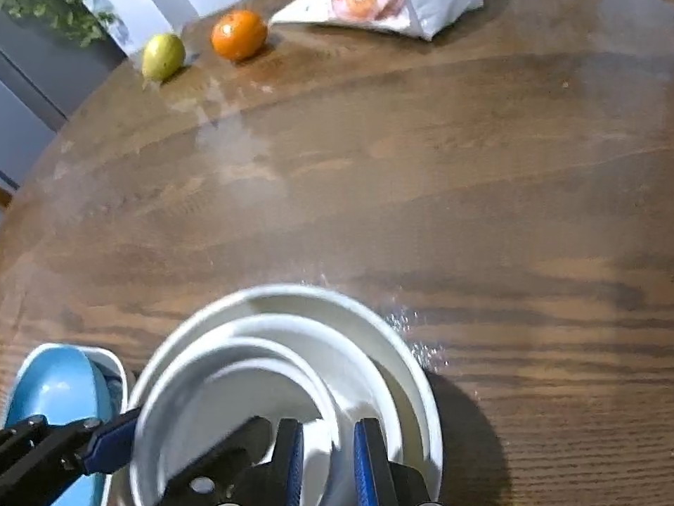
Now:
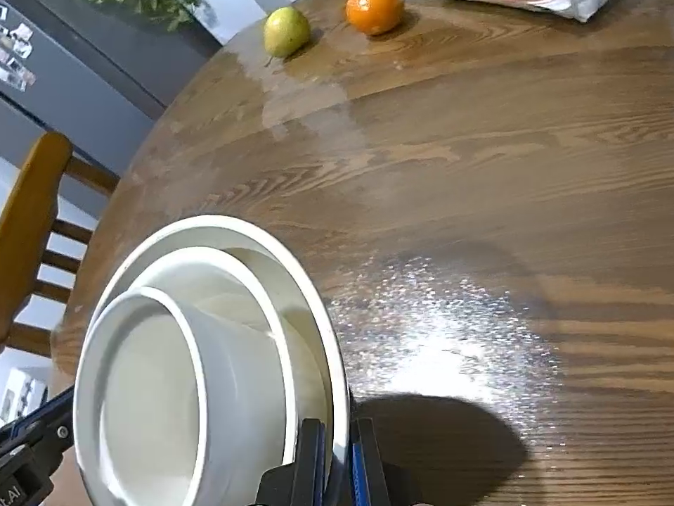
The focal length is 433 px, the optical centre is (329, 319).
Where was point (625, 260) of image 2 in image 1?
[415, 262]
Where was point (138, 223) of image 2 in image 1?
[26, 238]
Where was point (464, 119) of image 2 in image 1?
[292, 138]
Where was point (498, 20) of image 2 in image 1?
[349, 40]
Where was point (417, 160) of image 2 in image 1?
[244, 178]
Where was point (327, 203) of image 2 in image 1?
[167, 219]
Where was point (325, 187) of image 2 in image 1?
[167, 205]
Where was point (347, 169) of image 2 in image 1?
[187, 188]
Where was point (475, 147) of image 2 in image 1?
[295, 164]
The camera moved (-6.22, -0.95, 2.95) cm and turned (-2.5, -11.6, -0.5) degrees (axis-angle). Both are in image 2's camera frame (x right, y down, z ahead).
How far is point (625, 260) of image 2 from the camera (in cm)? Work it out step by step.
In image 1: (415, 262)
Lens distortion: too large to triangulate
Depth by eye: about 18.7 cm
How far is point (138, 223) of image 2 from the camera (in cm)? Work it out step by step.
In image 1: (26, 238)
Lens distortion: too large to triangulate
Depth by eye: about 49.1 cm
